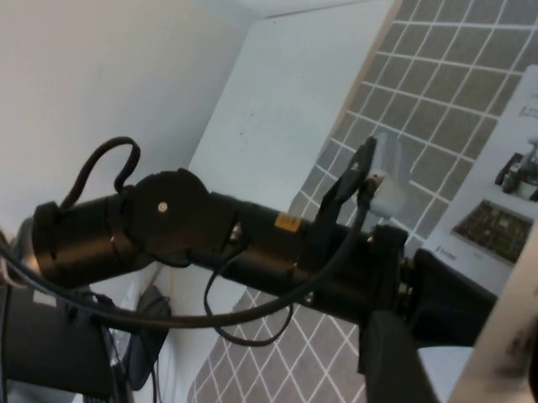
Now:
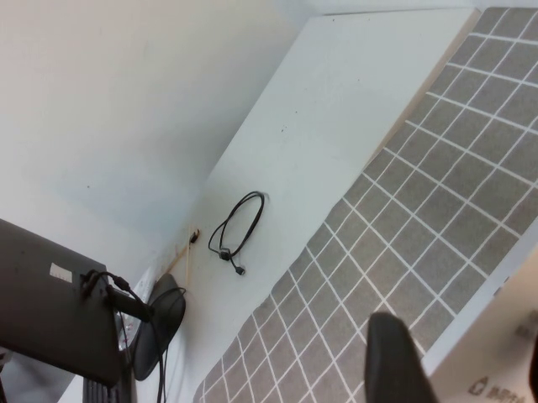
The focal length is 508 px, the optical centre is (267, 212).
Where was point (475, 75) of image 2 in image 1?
[400, 61]
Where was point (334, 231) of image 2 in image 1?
hidden
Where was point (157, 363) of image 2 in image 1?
[150, 372]
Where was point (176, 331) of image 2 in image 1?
[165, 339]
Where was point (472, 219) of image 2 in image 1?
[409, 194]
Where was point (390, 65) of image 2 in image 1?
[328, 59]
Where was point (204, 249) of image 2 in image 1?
hidden
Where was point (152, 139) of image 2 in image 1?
[117, 157]
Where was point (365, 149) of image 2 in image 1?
[314, 141]
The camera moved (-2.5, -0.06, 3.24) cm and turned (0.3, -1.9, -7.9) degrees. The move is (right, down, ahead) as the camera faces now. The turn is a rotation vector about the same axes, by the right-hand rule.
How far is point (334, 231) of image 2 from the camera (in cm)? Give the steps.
Same point in image 1: hidden, so can't triangulate
Depth by eye ≈ 59.2 cm
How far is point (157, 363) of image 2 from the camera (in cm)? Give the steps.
Same point in image 1: (150, 372)
Lens distortion: small
With the camera's turn undone = (150, 372) rotated by (-0.3, 1.9, 7.9) degrees = (147, 357)
Parallax in x = 147 − 157 = -10 px
Pixels from centre = 147 − 267 = -120 px
Depth = (focal length × move right − pixels from centre × move ahead) ÷ parallax = (508 × (-2.5) − (-120) × 3.24) ÷ (-10) = (-1270 − (-388.8)) ÷ (-10) = -881.2 ÷ (-10) = 88.1 cm
